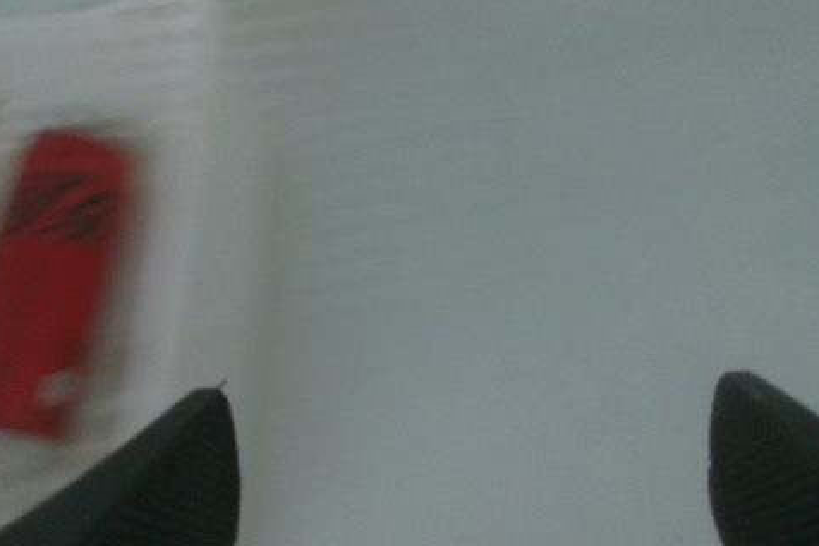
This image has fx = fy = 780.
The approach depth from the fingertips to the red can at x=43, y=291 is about 0.218 metres.
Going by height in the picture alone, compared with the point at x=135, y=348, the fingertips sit lower.
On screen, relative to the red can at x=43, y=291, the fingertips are lower.
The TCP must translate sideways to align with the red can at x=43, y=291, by 0.185 metres to the left.
